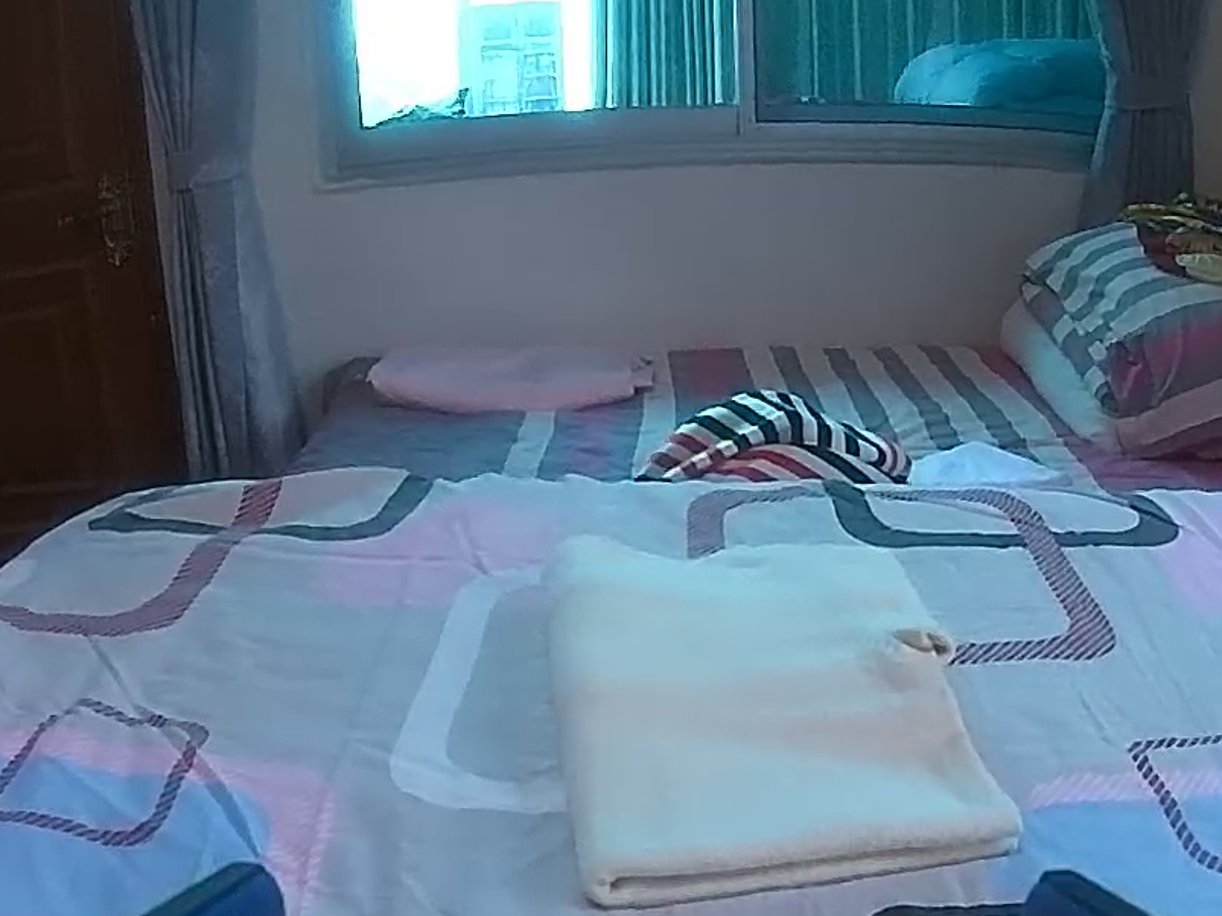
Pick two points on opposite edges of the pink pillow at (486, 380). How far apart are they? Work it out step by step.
Actual size ~ 52.1 cm
Endpoints: (365, 380), (652, 380)
Size in the image = 652 - 365 = 287 px
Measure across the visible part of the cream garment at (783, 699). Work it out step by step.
Actual size ~ 18.4 cm
Endpoints: (558, 728), (947, 678)
Size in the image = sqrt((947 - 558)**2 + (728 - 678)**2) = 392 px
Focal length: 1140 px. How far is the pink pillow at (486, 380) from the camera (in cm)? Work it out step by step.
Distance = focal length * actual size / size in the image = 1140 * 52.1 / 287 = 206.9 cm
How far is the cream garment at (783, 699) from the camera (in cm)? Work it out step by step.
Distance = focal length * actual size / size in the image = 1140 * 18.4 / 392 = 53.5 cm
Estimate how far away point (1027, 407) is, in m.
1.90
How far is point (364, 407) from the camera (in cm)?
201.0
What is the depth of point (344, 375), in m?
2.19
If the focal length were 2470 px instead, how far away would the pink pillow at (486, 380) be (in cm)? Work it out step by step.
Distance = focal length * actual size / size in the image = 2470 * 52.1 / 287 = 448.4 cm
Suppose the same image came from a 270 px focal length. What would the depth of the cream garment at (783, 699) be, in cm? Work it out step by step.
Distance = focal length * actual size / size in the image = 270 * 18.4 / 392 = 12.7 cm
